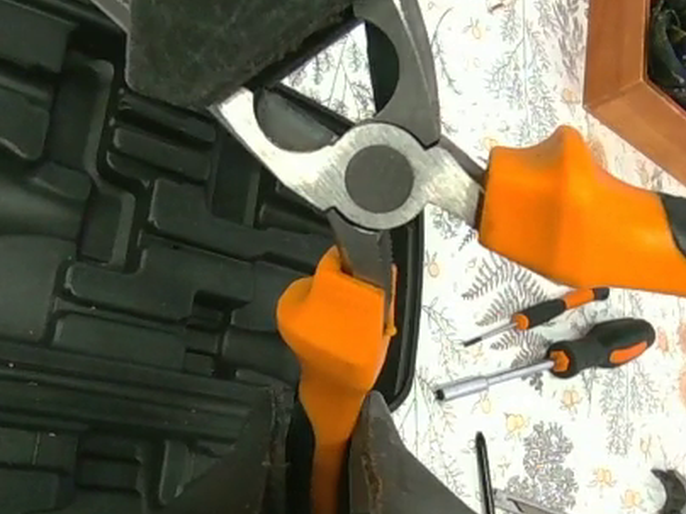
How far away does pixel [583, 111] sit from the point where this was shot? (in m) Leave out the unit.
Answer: 0.521
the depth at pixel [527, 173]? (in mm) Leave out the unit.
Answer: 91
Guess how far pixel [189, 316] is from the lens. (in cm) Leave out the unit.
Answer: 27.3
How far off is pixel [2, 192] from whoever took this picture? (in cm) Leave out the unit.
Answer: 24.9
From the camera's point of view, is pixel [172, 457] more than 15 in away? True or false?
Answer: false
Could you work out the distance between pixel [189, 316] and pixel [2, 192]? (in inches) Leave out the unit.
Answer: 3.3
